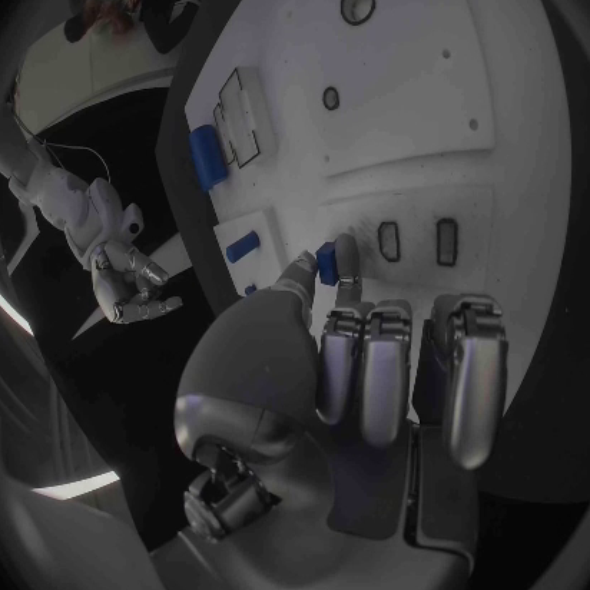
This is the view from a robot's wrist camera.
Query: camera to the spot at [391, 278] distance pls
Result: 12.8 centimeters
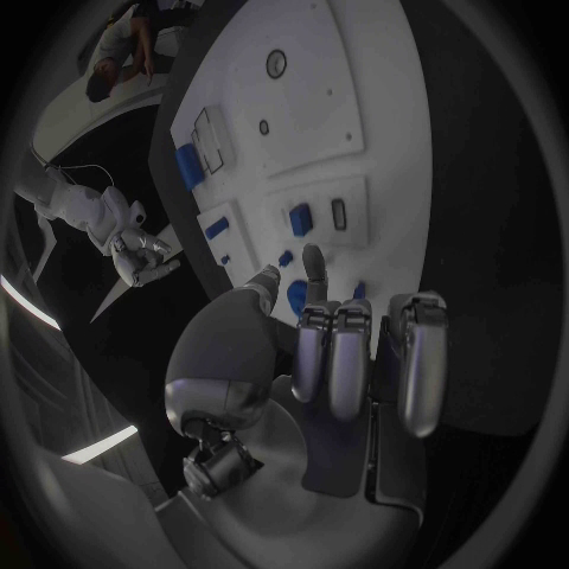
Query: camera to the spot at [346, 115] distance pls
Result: 8.6 centimeters
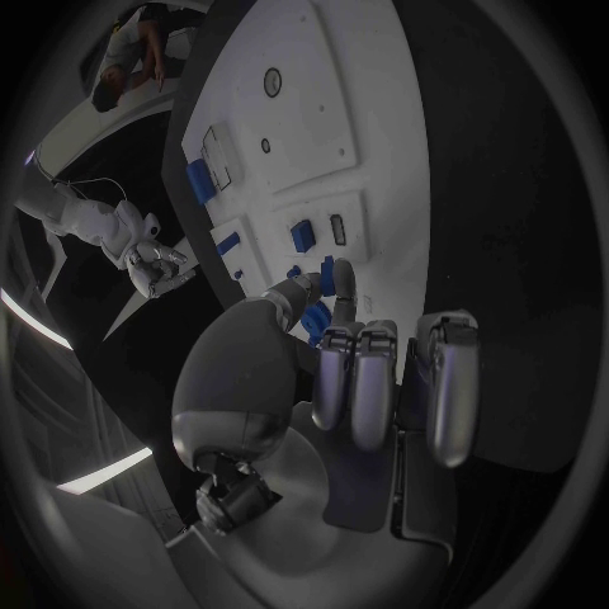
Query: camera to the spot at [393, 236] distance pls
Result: 12.7 centimeters
